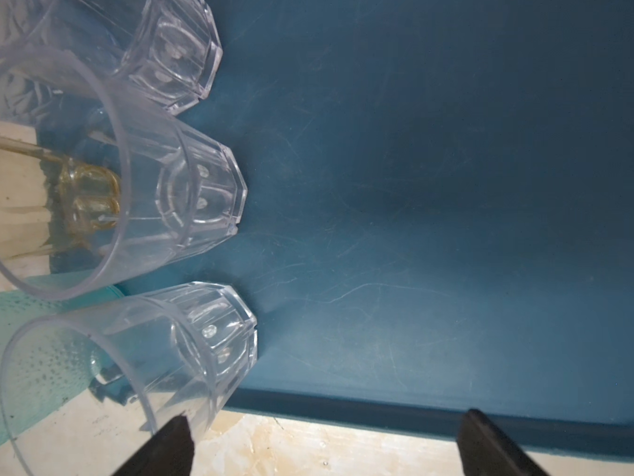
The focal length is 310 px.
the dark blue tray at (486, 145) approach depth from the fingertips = 98 millimeters
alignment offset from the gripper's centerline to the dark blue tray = right by 77 millimeters, then up by 63 millimeters
